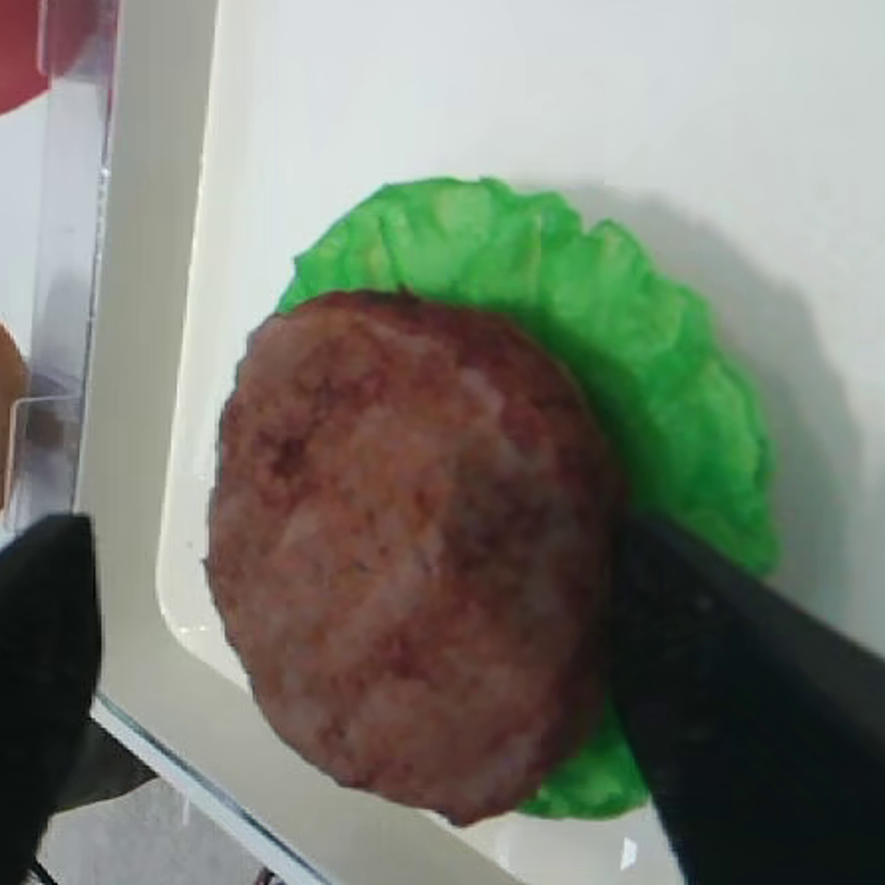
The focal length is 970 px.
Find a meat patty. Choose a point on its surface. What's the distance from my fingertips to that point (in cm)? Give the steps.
Where the fingertips would meet: at (352, 575), depth ≈ 12.2 cm
Meat patty: at (418, 488), depth ≈ 16.2 cm
Ahead = object depth - fingertip depth = 16.2 - 12.2 = 4.0 cm
Right of the fingertips ≈ 1.1 cm
Down from the fingertips ≈ -0.6 cm
Straight-line distance = √(ahead² + right² + down²) = √(4.0² + 1.1² + (-0.6)²) = 4.2 cm
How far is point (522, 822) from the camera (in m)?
0.205
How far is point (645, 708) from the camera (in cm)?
11.0
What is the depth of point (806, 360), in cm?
16.2
